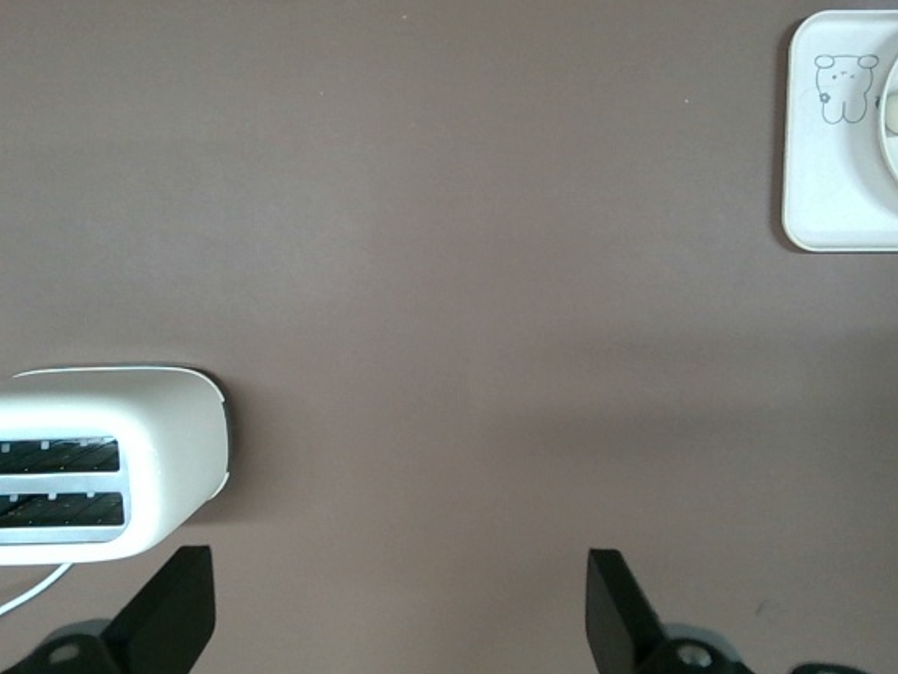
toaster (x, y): [76, 463]
